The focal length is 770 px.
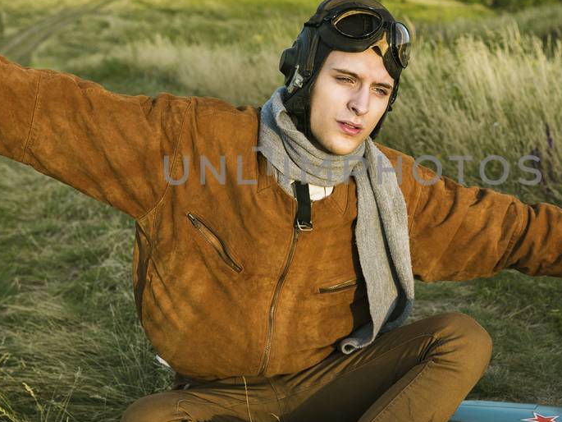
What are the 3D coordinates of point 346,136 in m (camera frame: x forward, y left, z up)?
(2.52, -0.22, 0.25)

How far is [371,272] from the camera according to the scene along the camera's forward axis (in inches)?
106

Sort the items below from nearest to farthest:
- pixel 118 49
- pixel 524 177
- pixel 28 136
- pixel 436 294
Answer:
1. pixel 28 136
2. pixel 436 294
3. pixel 524 177
4. pixel 118 49

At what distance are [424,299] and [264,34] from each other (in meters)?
10.0

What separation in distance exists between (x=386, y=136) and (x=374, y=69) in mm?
4947

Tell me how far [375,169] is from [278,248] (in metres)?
0.45

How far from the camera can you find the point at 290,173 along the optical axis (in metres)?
2.53

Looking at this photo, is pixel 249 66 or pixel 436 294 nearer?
pixel 436 294

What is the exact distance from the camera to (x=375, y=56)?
2.54 meters

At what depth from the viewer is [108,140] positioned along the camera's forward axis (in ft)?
8.41

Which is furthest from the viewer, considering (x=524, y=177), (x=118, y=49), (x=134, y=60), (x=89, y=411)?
(x=118, y=49)

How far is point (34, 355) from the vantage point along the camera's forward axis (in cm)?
406

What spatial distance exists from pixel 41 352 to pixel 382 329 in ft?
6.41

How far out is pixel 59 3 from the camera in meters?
30.8

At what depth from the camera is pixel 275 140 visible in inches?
100

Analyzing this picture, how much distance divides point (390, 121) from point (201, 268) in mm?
5146

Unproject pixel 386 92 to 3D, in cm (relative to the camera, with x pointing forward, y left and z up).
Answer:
(264, -37, 41)

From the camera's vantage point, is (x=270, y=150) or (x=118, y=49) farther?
(x=118, y=49)

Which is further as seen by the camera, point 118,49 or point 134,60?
point 118,49

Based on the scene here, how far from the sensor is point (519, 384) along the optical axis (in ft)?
12.3

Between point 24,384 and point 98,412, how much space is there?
36 centimetres

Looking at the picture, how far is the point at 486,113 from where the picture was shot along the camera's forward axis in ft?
21.7

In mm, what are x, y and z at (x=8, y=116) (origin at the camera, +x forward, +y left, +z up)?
(2486, 849, 299)
